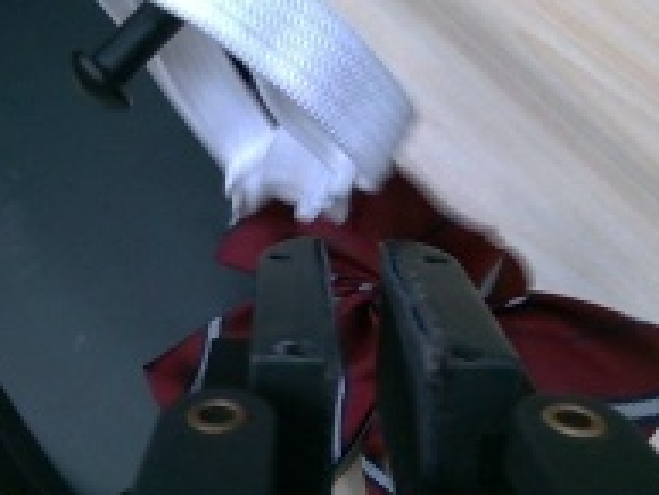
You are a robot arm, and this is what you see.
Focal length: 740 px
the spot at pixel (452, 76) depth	11 in
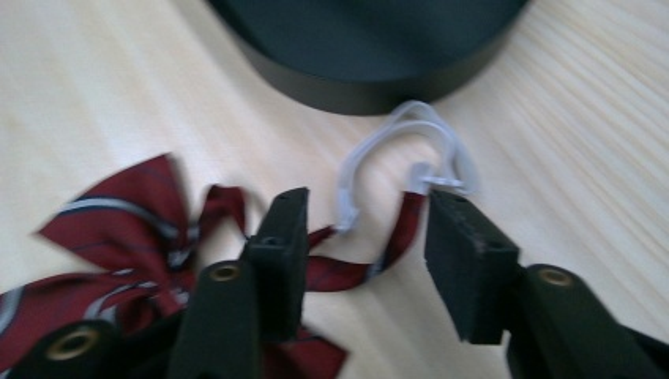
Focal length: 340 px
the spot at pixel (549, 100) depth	6 in
